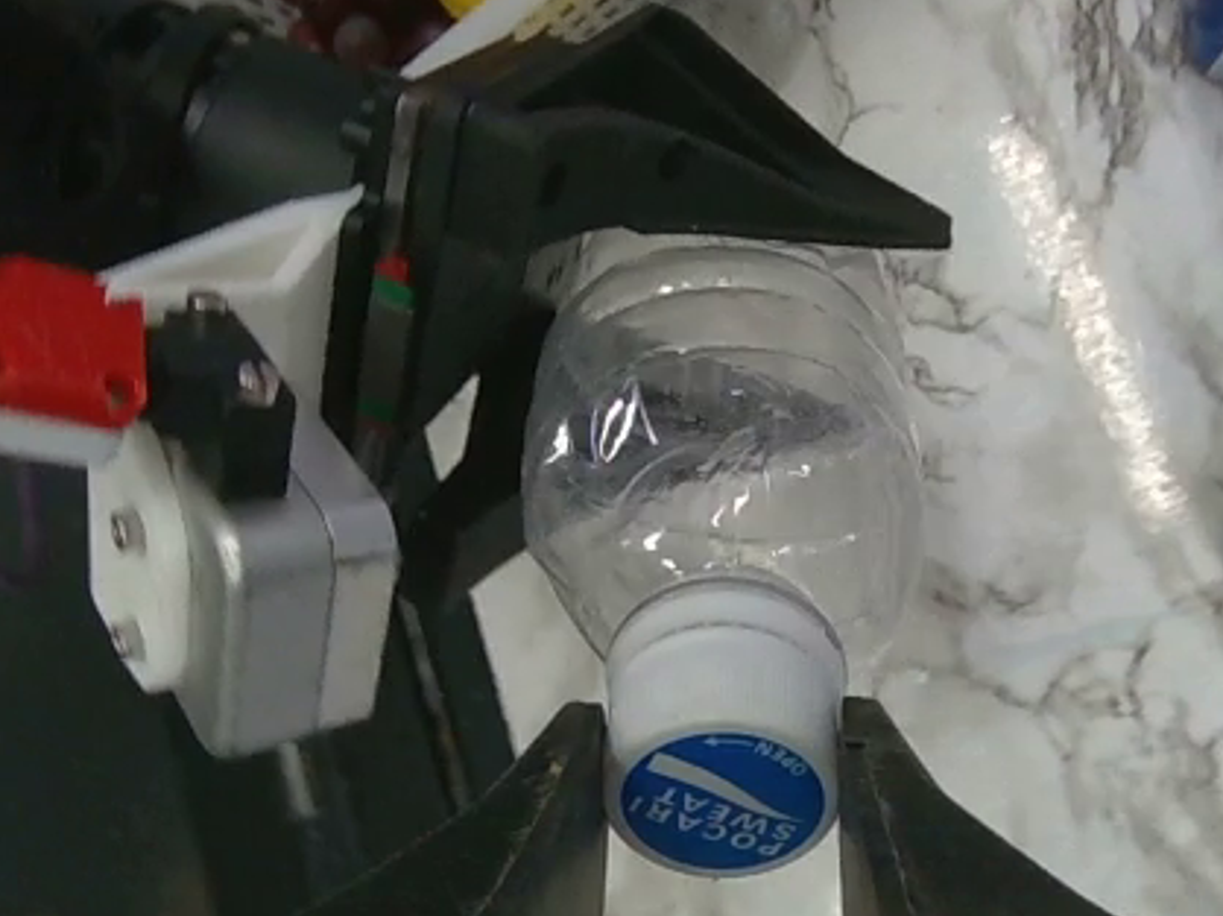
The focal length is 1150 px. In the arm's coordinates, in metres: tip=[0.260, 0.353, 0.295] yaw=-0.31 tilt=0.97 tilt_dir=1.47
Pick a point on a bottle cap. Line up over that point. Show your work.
Bottle cap: pixel (724, 671)
Where the gripper would land: (983, 674)
Error right in the image ≈ 0.007 m (as if seen from straight overhead; perspective puts the point's pixel left of the landing spot)
Error up in the image ≈ 0.008 m
Image right, in the arm's axes = (cos(yaw), sin(yaw)) = (cos(-0.31), sin(-0.31)) = (0.952, -0.305)
Image up, in the arm's axes = (-sin(yaw), cos(yaw)) = (0.305, 0.952)
Move = error right × image right + error up × image up = 0.007 × (0.952, -0.305) + 0.008 × (0.305, 0.952) = (0.009, 0.005) m
Goal = tip + move = (0.260, 0.353) + (0.009, 0.005) = (0.269, 0.358) m
Distance to move = √(0.009² + 0.005²) = 0.010 m
Lined up before moving (within 0.02 m)? 0.010 < 0.02, so yes
